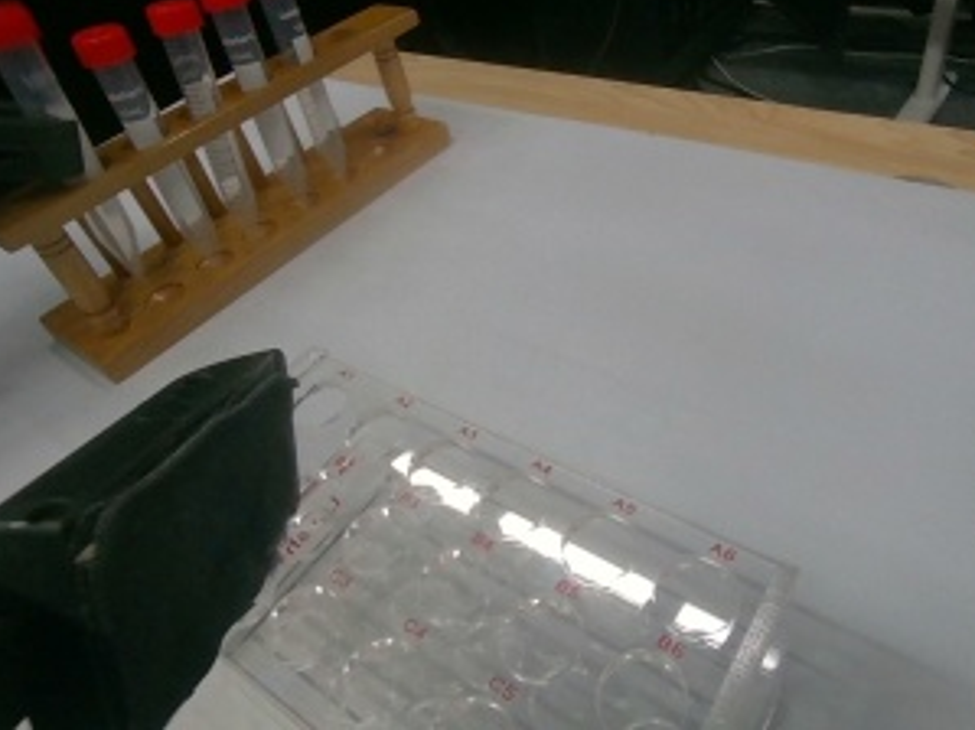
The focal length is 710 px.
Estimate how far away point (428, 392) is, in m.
0.30
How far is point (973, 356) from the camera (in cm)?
27.4
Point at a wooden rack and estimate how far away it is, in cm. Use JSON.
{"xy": [122, 317], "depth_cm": 33.6}
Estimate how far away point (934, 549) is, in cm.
22.1
